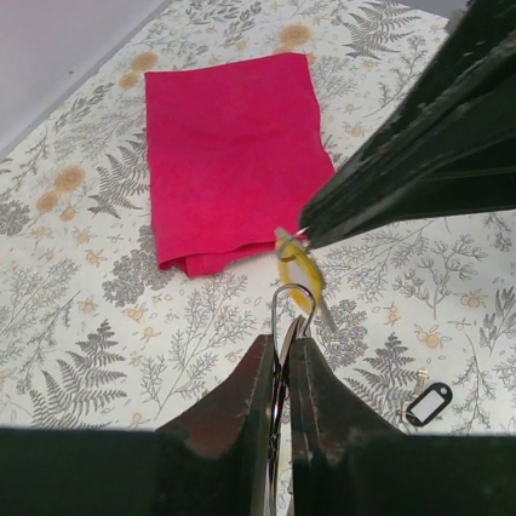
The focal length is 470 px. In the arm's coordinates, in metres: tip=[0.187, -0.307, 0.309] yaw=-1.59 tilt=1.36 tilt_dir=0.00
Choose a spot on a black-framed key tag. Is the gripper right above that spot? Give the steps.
Black-framed key tag: pixel (429, 403)
Spot straight below the gripper: (319, 466)
Gap right in the picture ≈ 0.099 m
Gap up in the picture ≈ 0.050 m
Picture right, in the arm's axes = (cos(yaw), sin(yaw)) = (cos(-1.59), sin(-1.59)) = (-0.019, -1.000)
Picture up, in the arm's axes = (-sin(yaw), cos(yaw)) = (1.000, -0.019)
Move = gap right * picture right + gap up * picture up = 0.099 * (-0.019, -1.000) + 0.050 * (1.000, -0.019) = (0.048, -0.100) m
Goal = tip + move = (0.187, -0.307) + (0.048, -0.100) = (0.235, -0.407) m
Distance to move = sqrt(0.048^2 + (-0.100)^2) = 0.111 m
Lined up (within 0.02 m)? 0.111 >= 0.02, so no
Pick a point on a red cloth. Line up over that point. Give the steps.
Red cloth: pixel (238, 160)
Spot straight below the gripper: (319, 466)
Gap right in the picture ≈ -0.082 m
Gap up in the picture ≈ 0.330 m
Picture right, in the arm's axes = (cos(yaw), sin(yaw)) = (cos(-1.59), sin(-1.59)) = (-0.019, -1.000)
Picture up, in the arm's axes = (-sin(yaw), cos(yaw)) = (1.000, -0.019)
Move = gap right * picture right + gap up * picture up = -0.082 * (-0.019, -1.000) + 0.330 * (1.000, -0.019) = (0.332, 0.076) m
Goal = tip + move = (0.187, -0.307) + (0.332, 0.076) = (0.519, -0.231) m
Distance to move = sqrt(0.332^2 + 0.076^2) = 0.341 m
Lined up already (within 0.02 m)? 0.341 >= 0.02, so no
